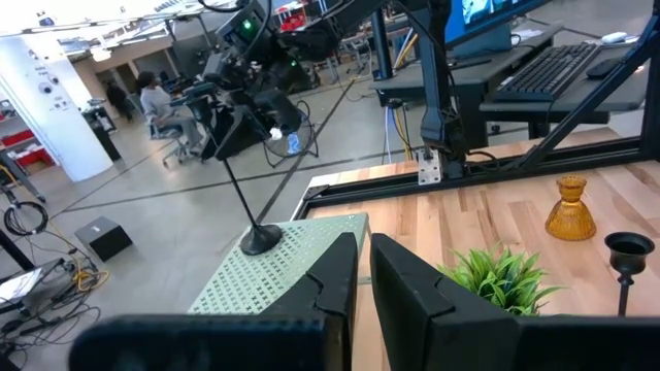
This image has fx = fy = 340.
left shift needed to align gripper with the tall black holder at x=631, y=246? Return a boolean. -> false
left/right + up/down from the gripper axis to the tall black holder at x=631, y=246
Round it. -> Go 25 cm to the right and 9 cm down.
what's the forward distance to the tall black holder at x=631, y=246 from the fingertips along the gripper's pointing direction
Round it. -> 16 cm ahead.
